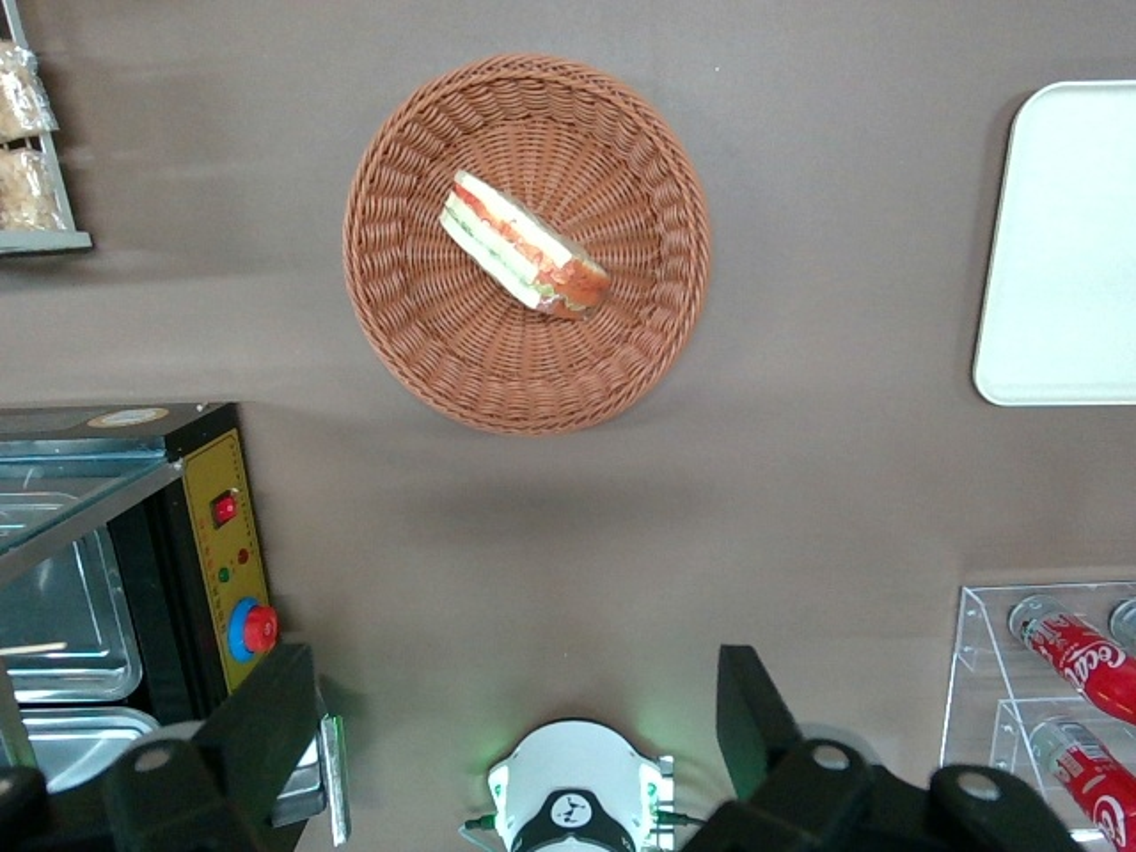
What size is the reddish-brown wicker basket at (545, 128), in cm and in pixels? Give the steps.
Real size: about 29.0 cm
Edge pixels: (527, 55), (527, 433)
Size in pixels = 433 - 55 = 378 px
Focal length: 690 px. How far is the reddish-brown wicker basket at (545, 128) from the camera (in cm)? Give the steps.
Distance = focal length * real size / size in pixels = 690 * 29.0 / 378 = 52.9 cm
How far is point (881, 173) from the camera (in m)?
0.57
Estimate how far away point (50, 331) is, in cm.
62.7
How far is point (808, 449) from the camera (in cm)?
64.4
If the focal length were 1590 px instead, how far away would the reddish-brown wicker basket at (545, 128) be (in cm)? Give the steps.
Distance = focal length * real size / size in pixels = 1590 * 29.0 / 378 = 122.0 cm
